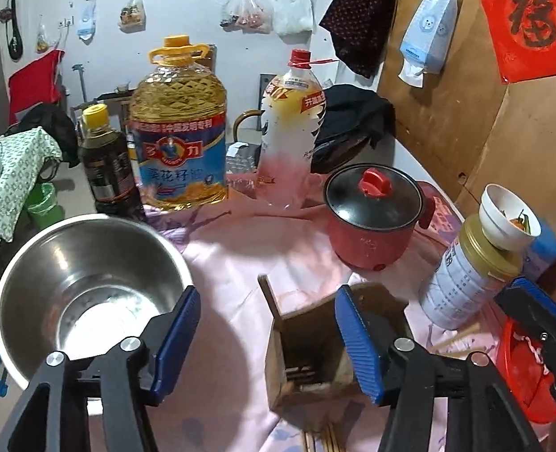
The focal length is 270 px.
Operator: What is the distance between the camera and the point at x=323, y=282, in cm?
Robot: About 45.4 centimetres.
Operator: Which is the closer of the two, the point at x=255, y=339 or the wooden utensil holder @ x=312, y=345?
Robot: The wooden utensil holder @ x=312, y=345.
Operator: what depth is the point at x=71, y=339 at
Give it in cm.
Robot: About 29.6 centimetres.
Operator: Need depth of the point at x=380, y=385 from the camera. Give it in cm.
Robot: About 7.0 centimetres.
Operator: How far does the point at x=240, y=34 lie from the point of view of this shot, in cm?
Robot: About 184.6 centimetres.
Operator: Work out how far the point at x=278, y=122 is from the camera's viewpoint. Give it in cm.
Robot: About 40.5 centimetres.
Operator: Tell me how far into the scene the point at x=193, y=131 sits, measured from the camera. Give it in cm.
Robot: About 38.3 centimetres.
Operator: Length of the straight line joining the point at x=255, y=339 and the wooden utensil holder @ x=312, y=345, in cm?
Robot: About 12.7 centimetres.
